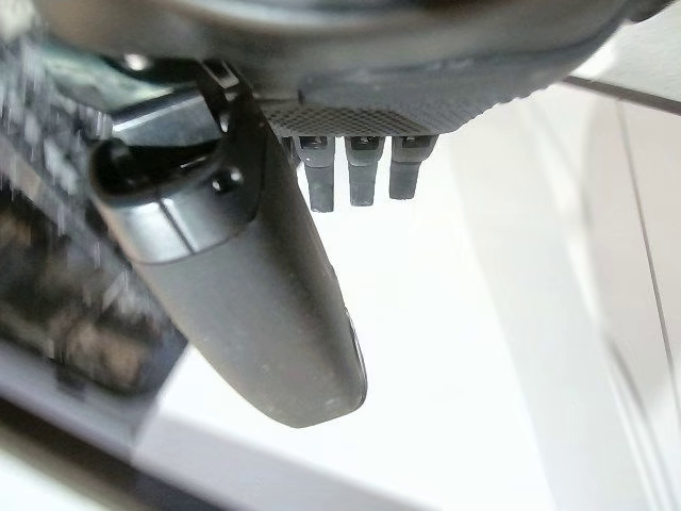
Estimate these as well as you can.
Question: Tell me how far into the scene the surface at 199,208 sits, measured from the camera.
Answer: 5.0 centimeters from the camera.

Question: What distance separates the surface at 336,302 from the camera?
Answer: Around 7.7 centimeters.

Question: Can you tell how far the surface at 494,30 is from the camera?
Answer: About 4.8 centimeters.

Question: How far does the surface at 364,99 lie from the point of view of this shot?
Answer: 6.6 centimeters from the camera.

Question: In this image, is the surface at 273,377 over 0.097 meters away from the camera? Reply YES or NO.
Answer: NO

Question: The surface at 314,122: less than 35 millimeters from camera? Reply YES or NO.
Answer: NO

